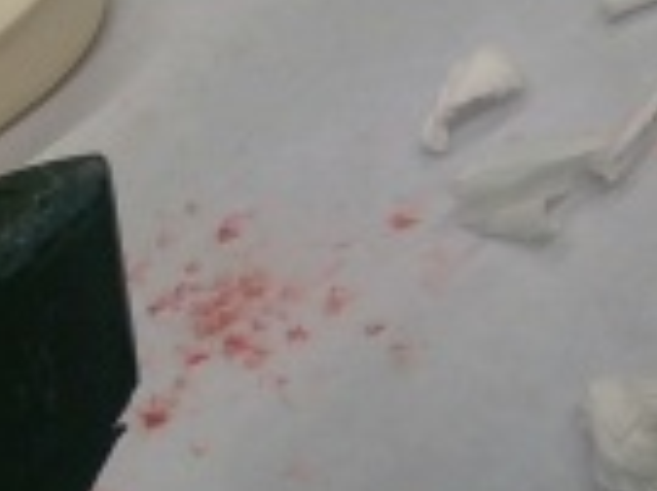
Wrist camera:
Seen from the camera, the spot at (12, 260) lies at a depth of 9.1 cm.
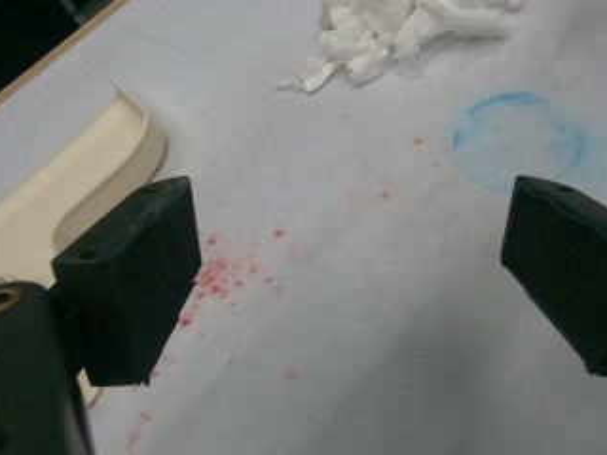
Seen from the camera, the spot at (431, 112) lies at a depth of 17.3 cm.
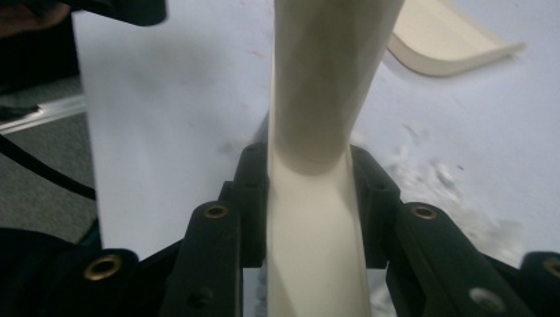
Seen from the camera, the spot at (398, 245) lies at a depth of 7.3 cm.
